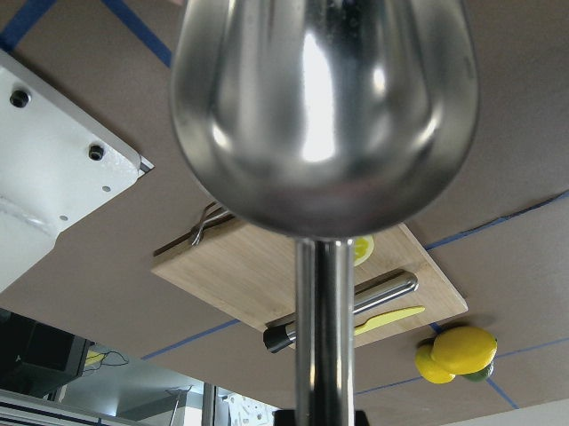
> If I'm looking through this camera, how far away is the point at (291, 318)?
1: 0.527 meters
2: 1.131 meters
1
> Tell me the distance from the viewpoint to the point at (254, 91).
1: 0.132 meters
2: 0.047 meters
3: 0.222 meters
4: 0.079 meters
4
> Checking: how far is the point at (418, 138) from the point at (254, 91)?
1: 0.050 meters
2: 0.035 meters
2
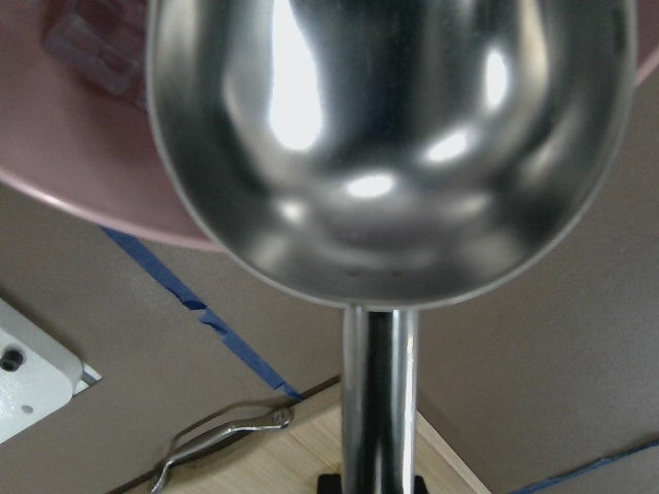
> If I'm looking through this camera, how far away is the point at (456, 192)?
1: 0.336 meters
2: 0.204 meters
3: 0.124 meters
3
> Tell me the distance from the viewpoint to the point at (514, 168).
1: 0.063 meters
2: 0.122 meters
2
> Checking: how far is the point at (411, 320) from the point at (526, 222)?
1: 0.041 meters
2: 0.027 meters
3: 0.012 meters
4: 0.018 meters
1
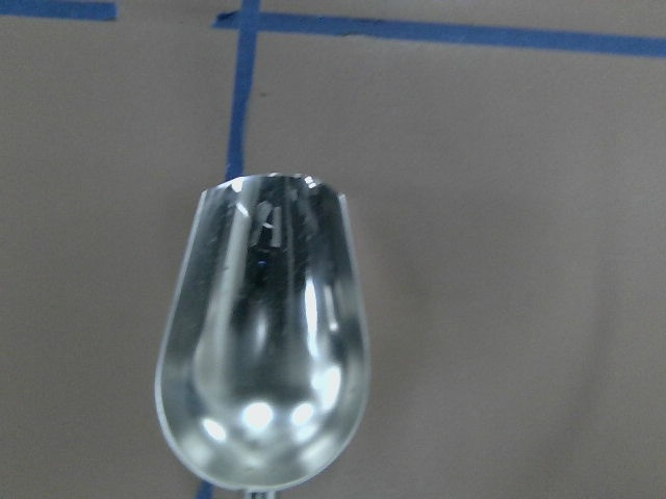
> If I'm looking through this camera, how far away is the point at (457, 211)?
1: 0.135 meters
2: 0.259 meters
2
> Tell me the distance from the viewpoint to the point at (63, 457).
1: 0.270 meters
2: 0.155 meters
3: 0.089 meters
1
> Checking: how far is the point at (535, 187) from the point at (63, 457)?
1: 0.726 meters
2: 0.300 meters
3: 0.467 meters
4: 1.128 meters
2
